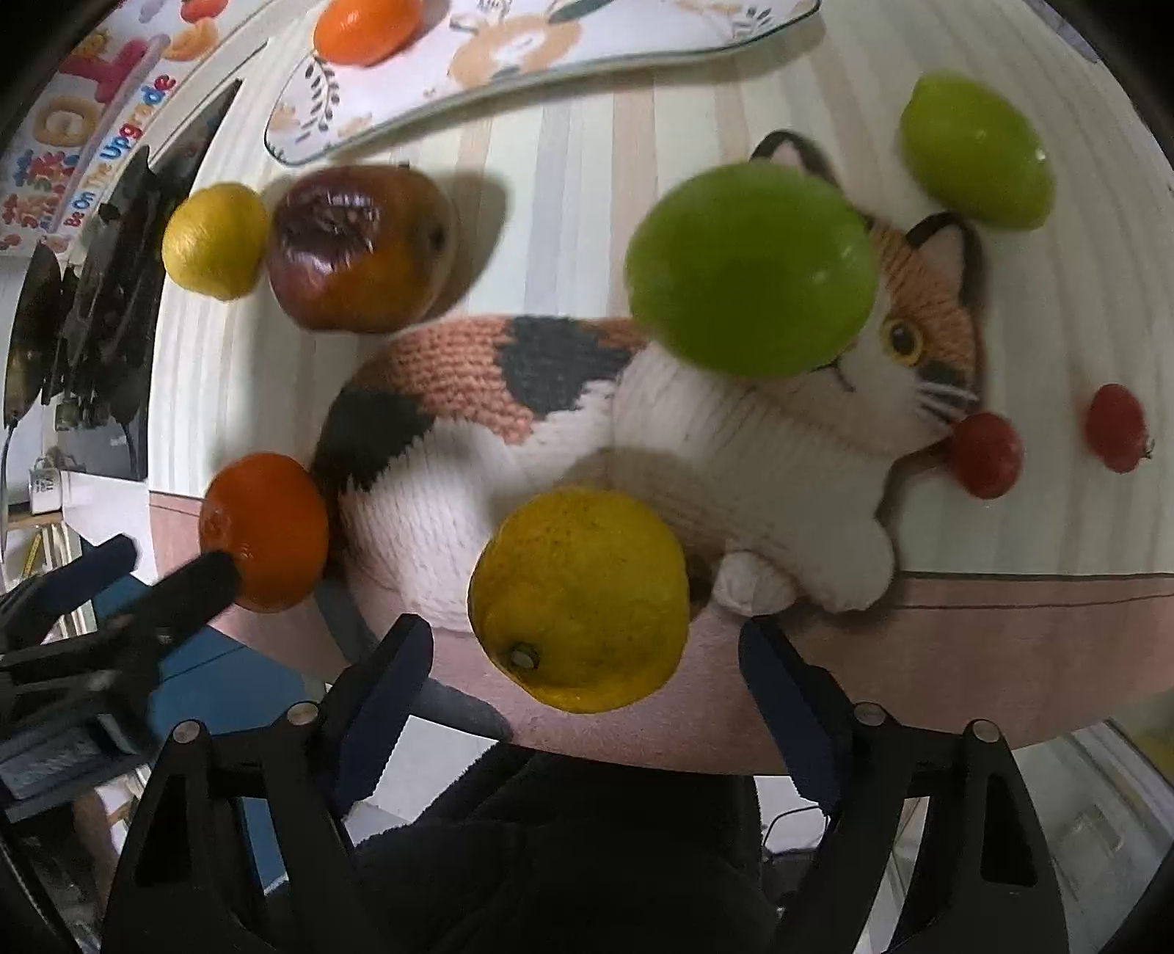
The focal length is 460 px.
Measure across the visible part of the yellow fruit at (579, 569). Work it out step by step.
True span ≈ 5.4 cm
Edge pixels: (579, 487), (579, 712)
Span in the image = 712 − 487 = 225 px
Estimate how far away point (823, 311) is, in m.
0.081
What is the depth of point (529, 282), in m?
0.142
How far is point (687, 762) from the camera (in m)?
0.145
